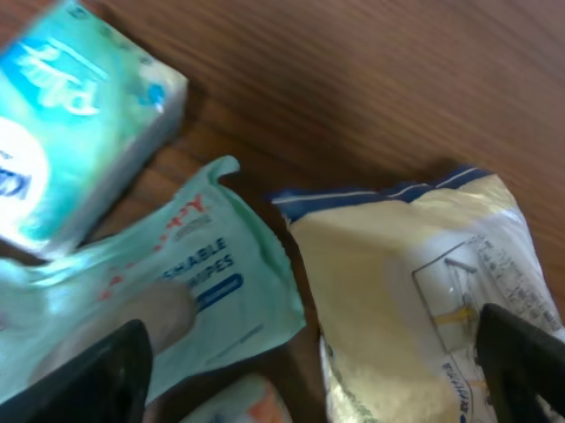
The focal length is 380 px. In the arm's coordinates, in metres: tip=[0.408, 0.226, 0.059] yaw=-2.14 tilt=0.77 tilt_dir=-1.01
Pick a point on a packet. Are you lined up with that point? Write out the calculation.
Packet: at (50, 129)
Spot straight below the gripper: (266, 340)
Offset right in the picture ≈ -0.067 m
Offset up in the picture ≈ 0.058 m
Picture right, in the arm's axes = (cos(yaw), sin(yaw)) = (cos(-2.14), sin(-2.14)) = (-0.539, -0.842)
Picture up, in the arm's axes = (-sin(yaw), cos(yaw)) = (0.842, -0.539)
Move = offset right · picture right + offset up · picture up = -0.067 · (-0.539, -0.842) + 0.058 · (0.842, -0.539) = (0.085, 0.025) m
Target = tip + move = (0.408, 0.226) + (0.085, 0.025) = (0.493, 0.251) m
Distance to move = √(0.085² + 0.025²) = 0.089 m
Lined up (within 0.02 m)? 0.089 ≥ 0.02, so no
